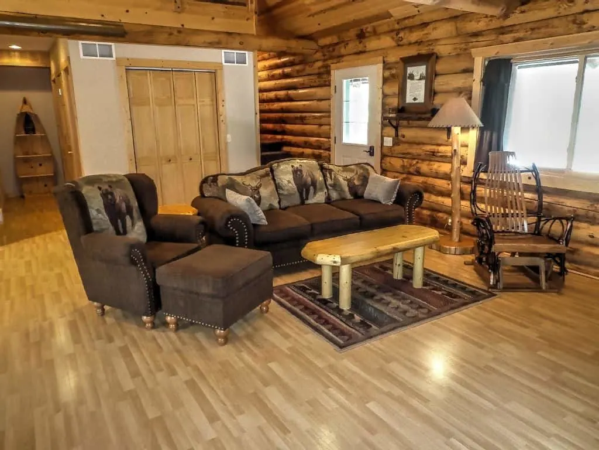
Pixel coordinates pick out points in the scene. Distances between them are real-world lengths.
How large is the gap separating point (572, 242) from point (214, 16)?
4.93m

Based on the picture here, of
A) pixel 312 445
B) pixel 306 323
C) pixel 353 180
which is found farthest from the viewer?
pixel 353 180

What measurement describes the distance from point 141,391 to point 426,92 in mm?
4319

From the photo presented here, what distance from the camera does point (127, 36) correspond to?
5.27m

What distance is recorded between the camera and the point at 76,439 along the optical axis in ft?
6.68

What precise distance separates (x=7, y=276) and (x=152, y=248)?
1.81 metres

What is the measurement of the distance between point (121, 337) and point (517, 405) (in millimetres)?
2417

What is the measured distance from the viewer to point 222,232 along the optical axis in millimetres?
3754

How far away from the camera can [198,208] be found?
413 cm

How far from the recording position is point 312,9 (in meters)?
5.89

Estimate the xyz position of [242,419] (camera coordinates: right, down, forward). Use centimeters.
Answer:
(-28, 95, 216)

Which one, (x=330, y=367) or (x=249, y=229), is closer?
(x=330, y=367)

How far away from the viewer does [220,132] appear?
20.5 ft

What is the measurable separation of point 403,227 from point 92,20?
13.8 feet

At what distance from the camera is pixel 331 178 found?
4.92m

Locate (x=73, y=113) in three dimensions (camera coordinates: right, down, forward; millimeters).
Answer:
(-2790, -1368, 5457)

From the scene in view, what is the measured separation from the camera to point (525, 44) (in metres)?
4.06

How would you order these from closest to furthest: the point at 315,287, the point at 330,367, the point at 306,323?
the point at 330,367
the point at 306,323
the point at 315,287

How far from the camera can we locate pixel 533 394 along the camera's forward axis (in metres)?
2.32

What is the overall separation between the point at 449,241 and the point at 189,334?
9.84ft

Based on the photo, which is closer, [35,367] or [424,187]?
[35,367]

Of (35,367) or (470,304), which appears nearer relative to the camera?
(35,367)

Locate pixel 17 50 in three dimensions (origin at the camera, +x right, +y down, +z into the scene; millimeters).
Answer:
(-4657, -2881, 7297)
